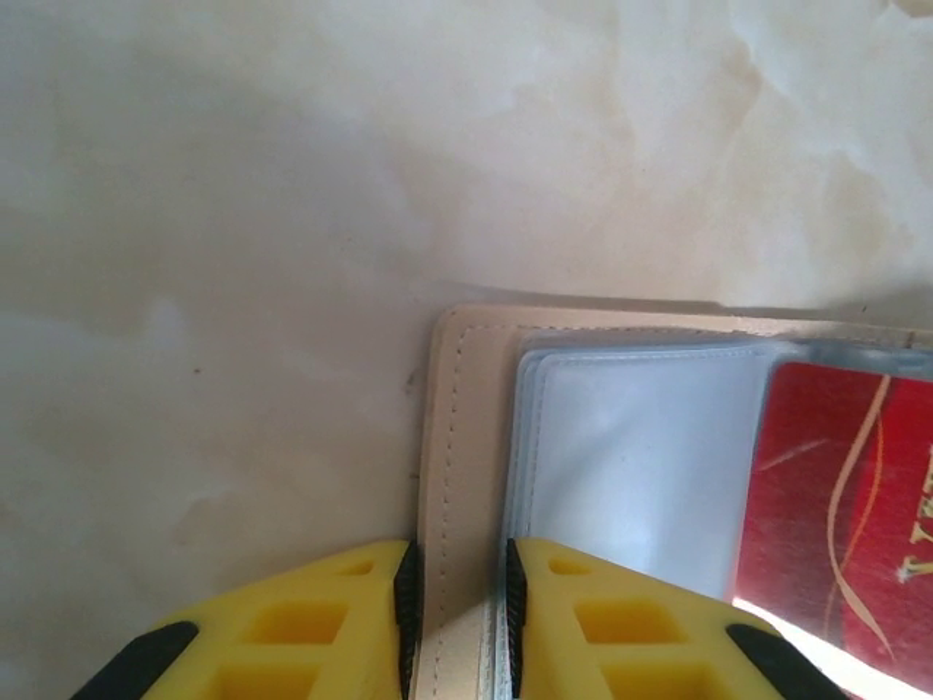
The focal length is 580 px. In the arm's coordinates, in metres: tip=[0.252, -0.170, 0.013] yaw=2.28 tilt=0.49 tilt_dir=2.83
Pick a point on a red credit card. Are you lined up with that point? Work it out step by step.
Red credit card: at (837, 535)
Where the gripper would land: (461, 564)
Error right in the picture ≈ 0.070 m
Error up in the picture ≈ -0.002 m
Picture right, in the arm's axes = (cos(yaw), sin(yaw)) = (cos(2.28), sin(2.28)) = (-0.651, 0.759)
Picture up, in the arm's axes = (-sin(yaw), cos(yaw)) = (-0.759, -0.651)
Move = error right × picture right + error up × picture up = 0.070 × (-0.651, 0.759) + (-0.002) × (-0.759, -0.651) = (-0.044, 0.054) m
Goal = tip + move = (0.252, -0.170) + (-0.044, 0.054) = (0.208, -0.116) m
Length of the move = √((-0.044)² + 0.054²) = 0.070 m
Lined up (within 0.02 m)? 0.070 ≥ 0.02, so no
